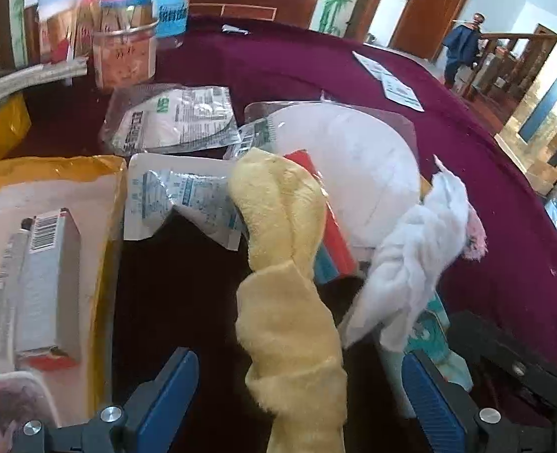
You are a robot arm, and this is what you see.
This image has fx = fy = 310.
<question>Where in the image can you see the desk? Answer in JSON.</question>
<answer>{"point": [255, 53]}</answer>
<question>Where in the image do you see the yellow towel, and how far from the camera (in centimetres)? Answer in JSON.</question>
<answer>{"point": [292, 348], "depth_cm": 12.7}</answer>
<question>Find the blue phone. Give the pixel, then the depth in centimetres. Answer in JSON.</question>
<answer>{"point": null, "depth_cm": null}</answer>
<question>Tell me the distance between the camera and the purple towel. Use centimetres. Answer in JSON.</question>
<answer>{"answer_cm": null}</answer>
